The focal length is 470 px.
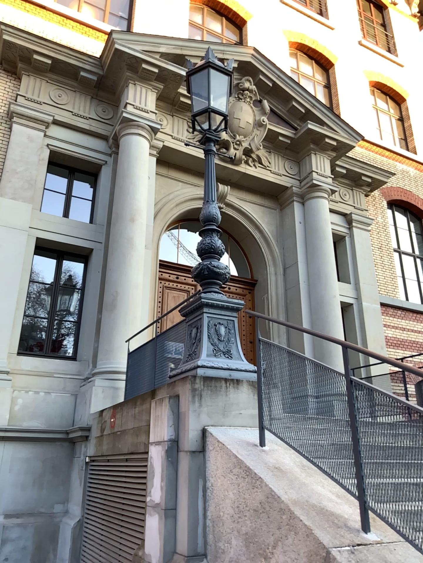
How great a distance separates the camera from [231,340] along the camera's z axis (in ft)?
13.6

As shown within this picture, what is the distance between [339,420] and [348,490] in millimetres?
371

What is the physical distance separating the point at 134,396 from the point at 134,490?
0.92m

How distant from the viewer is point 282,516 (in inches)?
100

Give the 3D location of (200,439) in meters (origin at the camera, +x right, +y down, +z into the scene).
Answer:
(-0.08, 1.23, 3.48)

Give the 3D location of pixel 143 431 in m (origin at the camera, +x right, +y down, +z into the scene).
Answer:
(-0.58, 1.34, 4.02)

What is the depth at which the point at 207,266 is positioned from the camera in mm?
4527

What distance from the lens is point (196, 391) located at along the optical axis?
3.67 meters

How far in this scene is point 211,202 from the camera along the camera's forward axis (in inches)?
186

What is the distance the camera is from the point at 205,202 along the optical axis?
15.5ft

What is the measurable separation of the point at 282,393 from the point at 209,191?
2.27 metres

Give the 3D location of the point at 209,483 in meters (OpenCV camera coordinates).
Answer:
(-0.01, 1.48, 3.32)

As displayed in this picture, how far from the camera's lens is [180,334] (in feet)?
14.5

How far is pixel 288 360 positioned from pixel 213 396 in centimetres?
76

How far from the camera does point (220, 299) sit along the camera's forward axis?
14.1 ft

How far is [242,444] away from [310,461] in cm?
52

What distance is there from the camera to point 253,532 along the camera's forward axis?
2.76 metres
